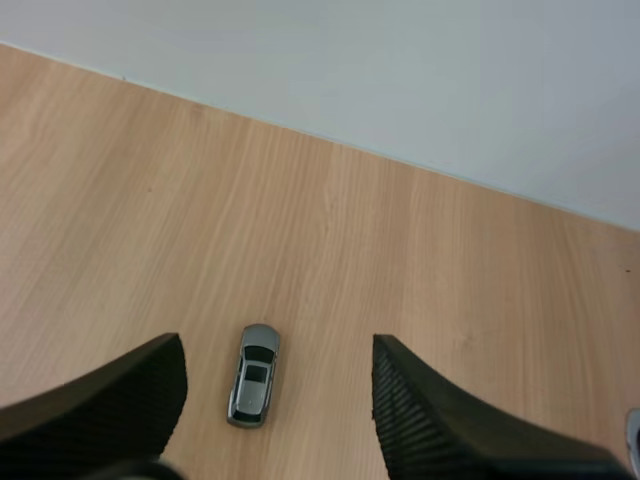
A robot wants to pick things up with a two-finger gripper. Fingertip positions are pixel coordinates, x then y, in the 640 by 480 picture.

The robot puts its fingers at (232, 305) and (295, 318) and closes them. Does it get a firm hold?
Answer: No

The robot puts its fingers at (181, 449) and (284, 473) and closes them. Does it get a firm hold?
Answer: No

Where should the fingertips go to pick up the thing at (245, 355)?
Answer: [[219, 370], [287, 379]]

